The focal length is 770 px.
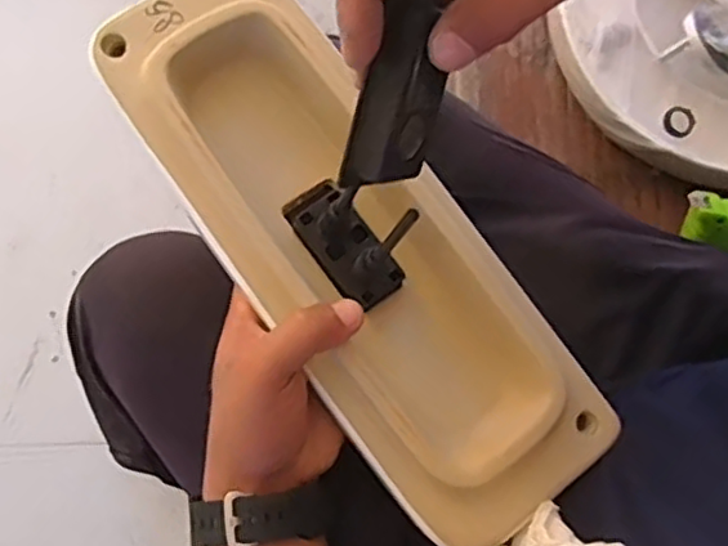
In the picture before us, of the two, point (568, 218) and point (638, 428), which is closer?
point (638, 428)

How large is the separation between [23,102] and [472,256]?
76.5 centimetres

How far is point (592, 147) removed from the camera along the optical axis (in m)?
0.66

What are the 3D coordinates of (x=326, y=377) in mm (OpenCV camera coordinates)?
(-19, 53, 384)

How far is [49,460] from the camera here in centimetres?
93.9

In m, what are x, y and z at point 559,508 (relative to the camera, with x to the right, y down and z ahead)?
(0.098, 0.118, 0.385)

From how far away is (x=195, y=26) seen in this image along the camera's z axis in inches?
15.91

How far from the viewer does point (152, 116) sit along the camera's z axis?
39.1cm

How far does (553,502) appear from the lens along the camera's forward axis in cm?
38.7

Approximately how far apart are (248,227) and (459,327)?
12.5 centimetres

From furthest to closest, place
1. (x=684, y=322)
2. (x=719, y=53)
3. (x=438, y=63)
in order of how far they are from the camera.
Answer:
(x=719, y=53), (x=684, y=322), (x=438, y=63)

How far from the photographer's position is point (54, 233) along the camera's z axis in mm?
951

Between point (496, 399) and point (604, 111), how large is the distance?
326 mm

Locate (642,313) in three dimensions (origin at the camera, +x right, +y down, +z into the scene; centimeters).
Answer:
(15.8, 2.3, 44.1)

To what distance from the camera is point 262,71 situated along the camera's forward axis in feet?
1.44

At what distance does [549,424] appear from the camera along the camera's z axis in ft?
1.31

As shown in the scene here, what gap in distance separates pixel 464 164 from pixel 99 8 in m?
0.72

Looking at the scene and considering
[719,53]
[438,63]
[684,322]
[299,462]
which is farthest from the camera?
[719,53]

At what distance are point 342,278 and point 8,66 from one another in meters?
0.75

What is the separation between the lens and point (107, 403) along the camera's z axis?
474mm

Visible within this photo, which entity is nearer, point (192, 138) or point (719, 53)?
point (192, 138)

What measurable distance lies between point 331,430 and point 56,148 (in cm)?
71.3
